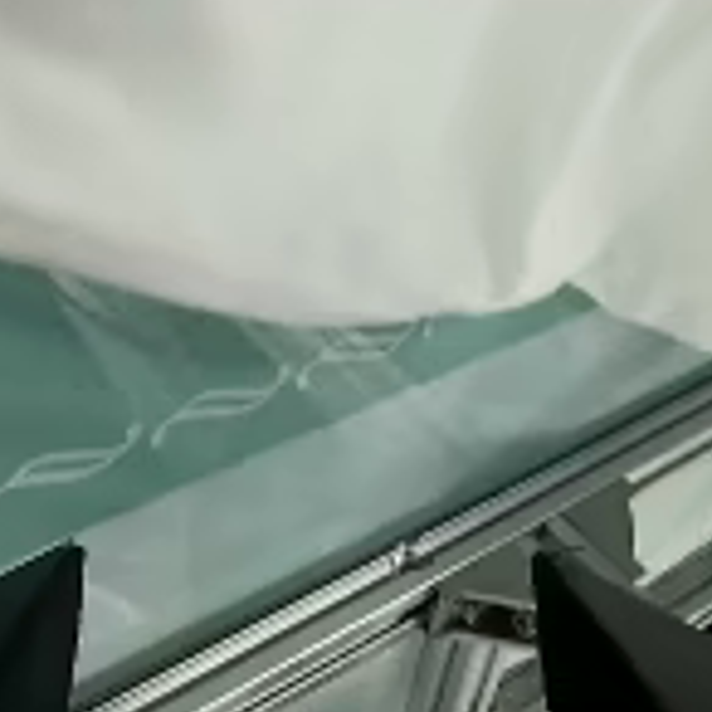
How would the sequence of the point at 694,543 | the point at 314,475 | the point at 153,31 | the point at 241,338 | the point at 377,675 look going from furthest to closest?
the point at 694,543, the point at 377,675, the point at 314,475, the point at 241,338, the point at 153,31

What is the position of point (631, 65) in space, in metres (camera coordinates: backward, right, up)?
(-0.264, 0.061, 0.064)

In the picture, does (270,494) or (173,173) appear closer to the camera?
(173,173)

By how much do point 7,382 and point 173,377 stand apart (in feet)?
0.118

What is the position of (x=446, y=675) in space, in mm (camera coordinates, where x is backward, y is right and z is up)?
(-353, 27, -97)

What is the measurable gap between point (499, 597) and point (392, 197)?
0.122 m

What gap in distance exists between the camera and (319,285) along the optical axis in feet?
0.764

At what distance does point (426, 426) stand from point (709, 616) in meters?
0.308

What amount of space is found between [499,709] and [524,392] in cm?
13.9

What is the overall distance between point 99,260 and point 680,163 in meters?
0.170

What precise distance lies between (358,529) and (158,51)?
6.08 inches

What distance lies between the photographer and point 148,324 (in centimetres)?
21.2

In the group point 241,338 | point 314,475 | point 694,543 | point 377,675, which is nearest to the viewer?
point 241,338

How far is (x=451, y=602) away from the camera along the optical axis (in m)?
0.307

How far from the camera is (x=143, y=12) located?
174 millimetres

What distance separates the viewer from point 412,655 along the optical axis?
0.338 meters

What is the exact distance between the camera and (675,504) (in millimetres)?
443

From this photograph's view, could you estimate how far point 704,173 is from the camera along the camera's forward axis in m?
0.314

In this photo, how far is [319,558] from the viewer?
0.296 meters

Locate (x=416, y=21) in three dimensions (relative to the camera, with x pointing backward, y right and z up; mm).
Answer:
(-211, 11, 59)

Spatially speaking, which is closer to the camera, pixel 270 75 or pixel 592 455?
pixel 270 75

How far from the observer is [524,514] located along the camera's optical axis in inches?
12.93

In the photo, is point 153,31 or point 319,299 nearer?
point 153,31
